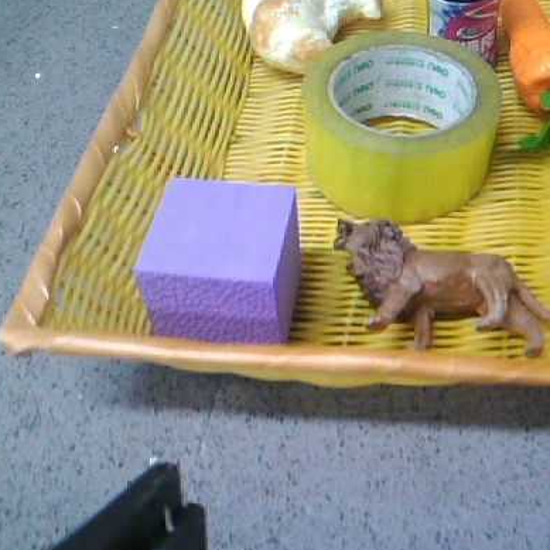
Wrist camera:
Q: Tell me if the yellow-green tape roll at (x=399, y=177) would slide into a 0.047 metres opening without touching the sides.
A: No
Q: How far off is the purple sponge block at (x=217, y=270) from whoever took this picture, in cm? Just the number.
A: 29.2
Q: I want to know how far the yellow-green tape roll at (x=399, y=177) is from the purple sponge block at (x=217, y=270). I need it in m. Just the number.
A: 0.119
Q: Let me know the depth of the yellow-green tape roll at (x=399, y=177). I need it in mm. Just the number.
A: 363
